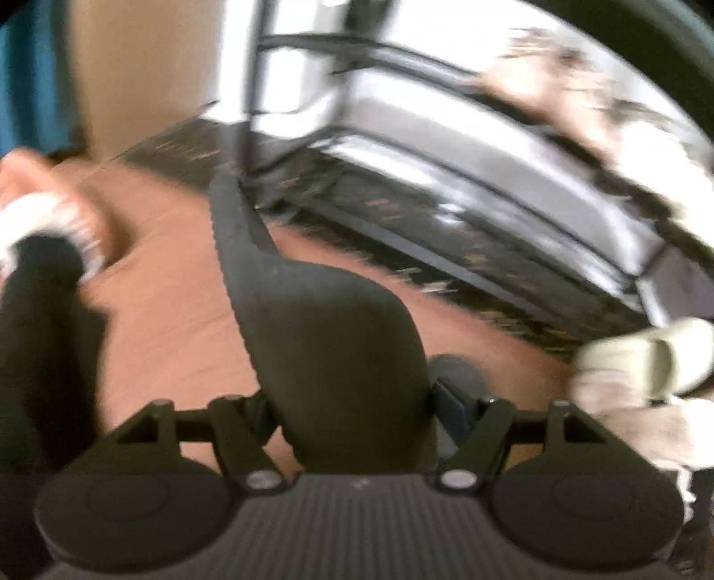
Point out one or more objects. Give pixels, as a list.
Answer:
- black flat shoe (320, 321)
- black shoe rack (446, 259)

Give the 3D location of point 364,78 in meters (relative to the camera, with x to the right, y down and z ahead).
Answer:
(0.025, -0.957, 1.187)

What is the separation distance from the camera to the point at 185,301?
34.4cm

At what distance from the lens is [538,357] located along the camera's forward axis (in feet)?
1.348

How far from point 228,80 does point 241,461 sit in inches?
33.71

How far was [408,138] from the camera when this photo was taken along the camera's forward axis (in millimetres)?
814

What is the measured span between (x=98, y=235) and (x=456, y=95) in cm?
42.4

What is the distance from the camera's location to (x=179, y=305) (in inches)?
13.33

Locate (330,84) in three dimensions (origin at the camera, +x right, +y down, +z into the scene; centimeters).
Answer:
(-10.1, -78.7, 100.7)

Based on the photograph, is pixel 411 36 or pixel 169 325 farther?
pixel 411 36

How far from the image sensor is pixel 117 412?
246 mm

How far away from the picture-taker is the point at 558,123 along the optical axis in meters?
0.237

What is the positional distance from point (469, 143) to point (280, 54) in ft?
2.056

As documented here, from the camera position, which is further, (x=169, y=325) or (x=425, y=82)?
(x=169, y=325)

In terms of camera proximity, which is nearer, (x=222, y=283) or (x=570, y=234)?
(x=222, y=283)

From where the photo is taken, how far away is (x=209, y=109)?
691mm

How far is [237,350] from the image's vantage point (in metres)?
0.325

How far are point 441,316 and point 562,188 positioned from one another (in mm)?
873
